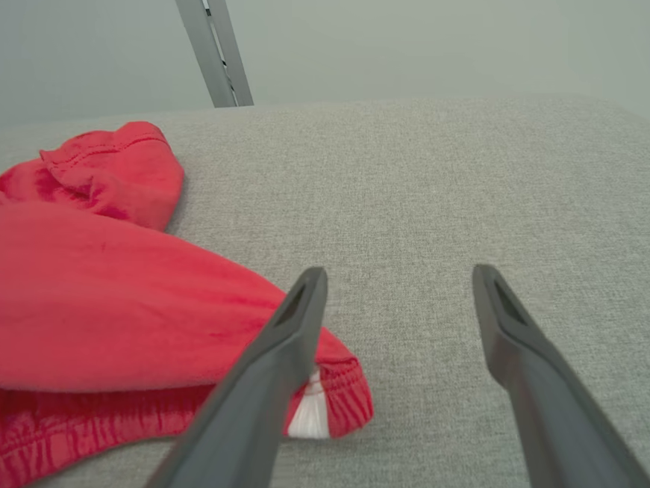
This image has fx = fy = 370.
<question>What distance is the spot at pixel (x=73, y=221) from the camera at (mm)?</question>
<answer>188</answer>
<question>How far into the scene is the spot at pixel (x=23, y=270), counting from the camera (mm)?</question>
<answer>168</answer>
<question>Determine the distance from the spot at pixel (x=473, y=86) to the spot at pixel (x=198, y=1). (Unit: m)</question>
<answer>0.478</answer>
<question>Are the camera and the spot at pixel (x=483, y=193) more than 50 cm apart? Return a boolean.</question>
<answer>False</answer>
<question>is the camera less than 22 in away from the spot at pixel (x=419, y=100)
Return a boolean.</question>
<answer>True</answer>
